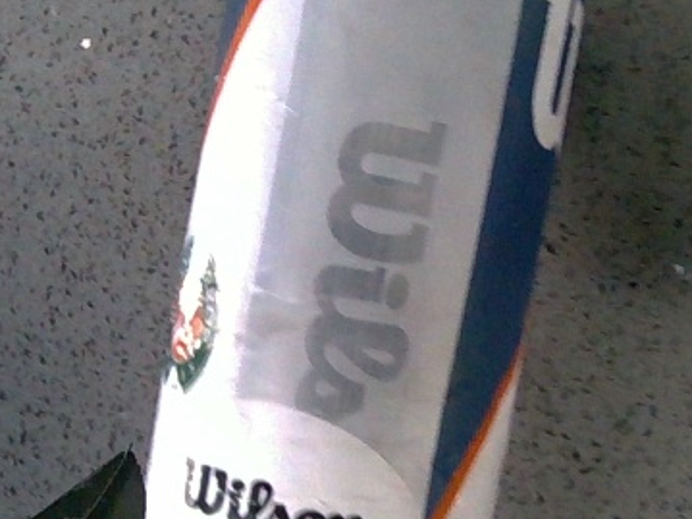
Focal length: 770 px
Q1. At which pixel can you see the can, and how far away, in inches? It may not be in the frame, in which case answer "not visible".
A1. <369, 278>, 5.0 in

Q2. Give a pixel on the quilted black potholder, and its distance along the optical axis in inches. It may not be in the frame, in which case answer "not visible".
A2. not visible

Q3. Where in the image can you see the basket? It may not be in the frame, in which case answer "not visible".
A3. not visible

